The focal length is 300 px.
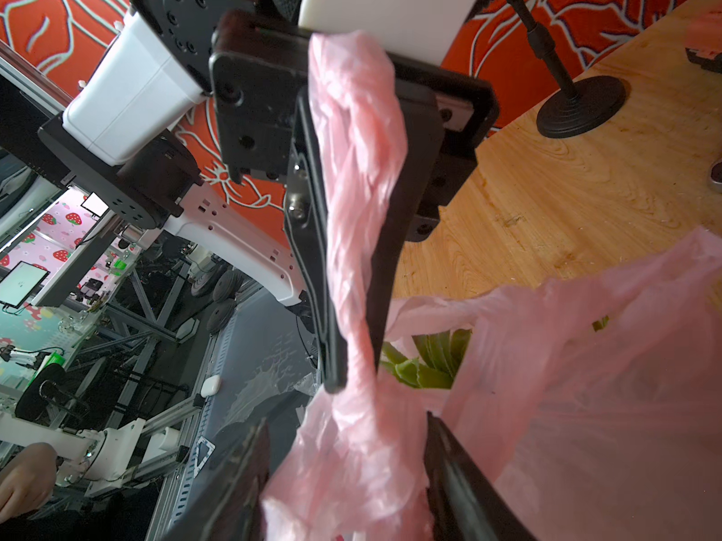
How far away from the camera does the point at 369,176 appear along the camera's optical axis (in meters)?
0.070

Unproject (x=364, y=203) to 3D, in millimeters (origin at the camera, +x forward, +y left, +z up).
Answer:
(72, -1, 15)

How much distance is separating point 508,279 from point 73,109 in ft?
1.660

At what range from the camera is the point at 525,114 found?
23.12 inches

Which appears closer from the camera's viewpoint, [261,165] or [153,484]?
[261,165]

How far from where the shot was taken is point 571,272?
38.4 centimetres

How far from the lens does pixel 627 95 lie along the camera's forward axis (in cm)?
46.9

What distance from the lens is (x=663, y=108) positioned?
42.4cm

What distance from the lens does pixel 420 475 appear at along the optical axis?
8.3 centimetres

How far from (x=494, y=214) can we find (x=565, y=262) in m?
0.139

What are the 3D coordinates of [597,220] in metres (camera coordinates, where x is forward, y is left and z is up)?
(0.398, -0.299, 0.060)

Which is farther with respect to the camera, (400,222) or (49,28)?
(49,28)

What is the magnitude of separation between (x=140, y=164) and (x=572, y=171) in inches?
22.21

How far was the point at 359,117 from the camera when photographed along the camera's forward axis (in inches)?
2.61

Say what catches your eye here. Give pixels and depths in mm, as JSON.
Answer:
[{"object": "handle", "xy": [359, 188], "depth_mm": 71}]

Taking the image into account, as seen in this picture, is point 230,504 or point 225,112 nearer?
point 230,504

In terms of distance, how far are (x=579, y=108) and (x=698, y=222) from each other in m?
0.252

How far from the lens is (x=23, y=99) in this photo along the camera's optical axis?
57.3cm
